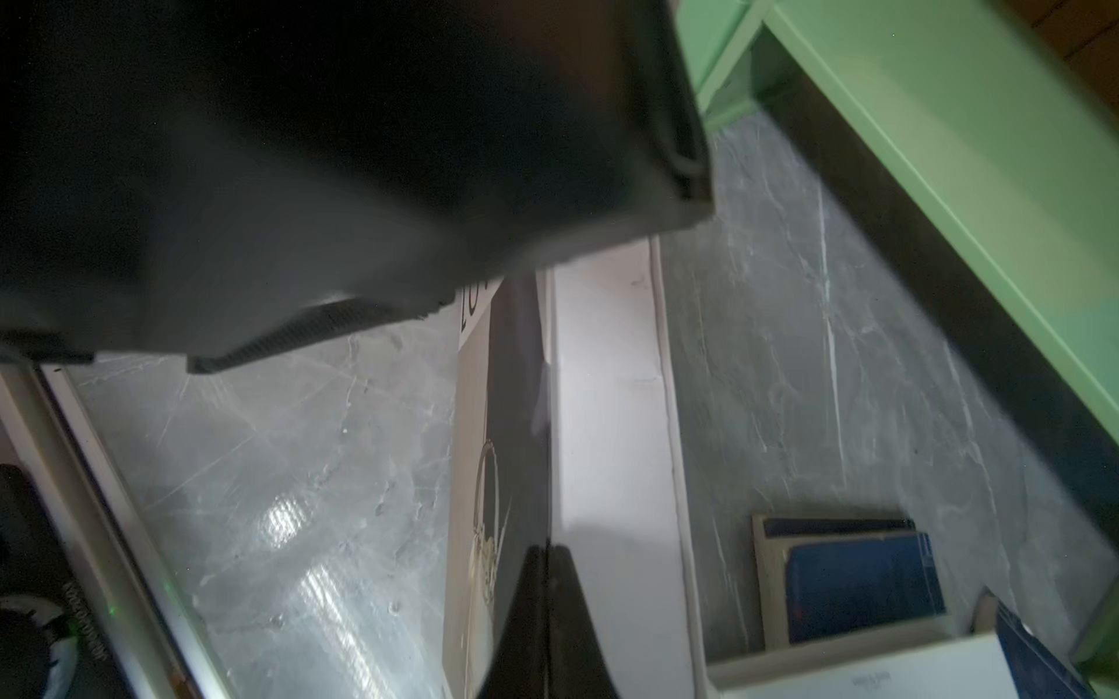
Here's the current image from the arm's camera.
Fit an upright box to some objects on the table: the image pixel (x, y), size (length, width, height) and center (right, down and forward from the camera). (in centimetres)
- blue book: [840, 586]; [12.3, 5.1, 3.0]; [20.0, 14.8, 28.1] cm

